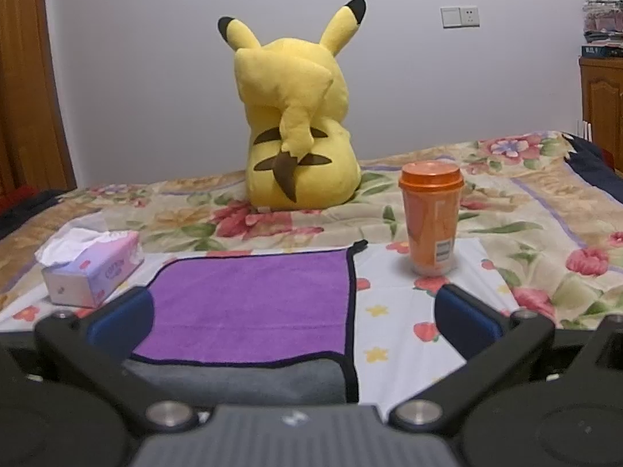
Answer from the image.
Prompt: Were both items moved onto the same ray from the camera without changing their distances, which would be the occluded one, the yellow plush toy or the orange cup?
Response: the yellow plush toy

Prompt: If the yellow plush toy and the orange cup swapped places, would the yellow plush toy look bigger to the camera afterward?
Response: yes

Prompt: Is the x-value of the yellow plush toy larger than that of the orange cup in the image?
Response: no

Prompt: For the longest reach from an image edge to the orange cup, should the arm enter from the left or right edge?
Response: left

